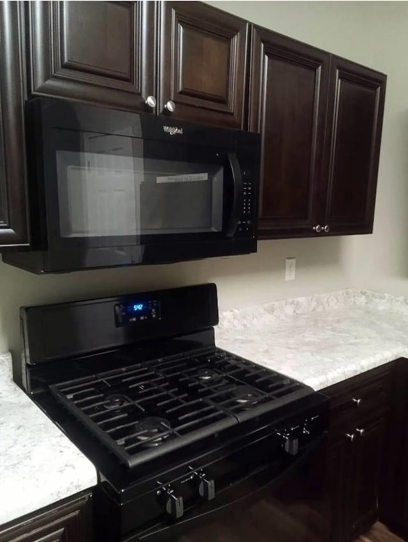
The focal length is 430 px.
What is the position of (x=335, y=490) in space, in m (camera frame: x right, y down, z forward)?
(0.48, 0.80, 1.55)

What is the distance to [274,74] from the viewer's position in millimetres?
1458

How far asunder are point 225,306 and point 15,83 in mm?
1206

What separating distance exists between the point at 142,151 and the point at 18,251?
40cm

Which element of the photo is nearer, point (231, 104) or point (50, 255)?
point (50, 255)

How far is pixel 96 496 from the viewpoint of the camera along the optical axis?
91 cm

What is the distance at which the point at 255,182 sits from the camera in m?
1.34

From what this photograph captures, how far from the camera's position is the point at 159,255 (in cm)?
117

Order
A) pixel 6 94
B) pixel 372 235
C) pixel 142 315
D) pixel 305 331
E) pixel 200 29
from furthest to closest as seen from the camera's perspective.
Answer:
pixel 372 235
pixel 305 331
pixel 142 315
pixel 200 29
pixel 6 94

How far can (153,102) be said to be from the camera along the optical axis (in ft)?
3.82

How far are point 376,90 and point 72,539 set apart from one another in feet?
6.24

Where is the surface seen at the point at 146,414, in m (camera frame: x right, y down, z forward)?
(-0.15, 0.37, 1.11)

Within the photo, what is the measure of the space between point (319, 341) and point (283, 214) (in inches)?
21.5

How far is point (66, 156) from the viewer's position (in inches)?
39.3

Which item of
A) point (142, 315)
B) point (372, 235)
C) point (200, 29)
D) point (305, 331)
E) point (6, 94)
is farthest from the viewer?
point (372, 235)

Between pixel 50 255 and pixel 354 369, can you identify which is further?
pixel 354 369

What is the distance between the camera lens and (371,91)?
1791 mm

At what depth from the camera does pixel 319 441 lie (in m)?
1.28

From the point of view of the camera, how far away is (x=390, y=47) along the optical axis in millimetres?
2182

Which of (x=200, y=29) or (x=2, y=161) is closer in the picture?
(x=2, y=161)

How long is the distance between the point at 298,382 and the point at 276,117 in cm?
90

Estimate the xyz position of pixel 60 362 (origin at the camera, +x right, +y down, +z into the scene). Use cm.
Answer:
(-43, 28, 129)

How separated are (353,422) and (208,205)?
0.97 metres
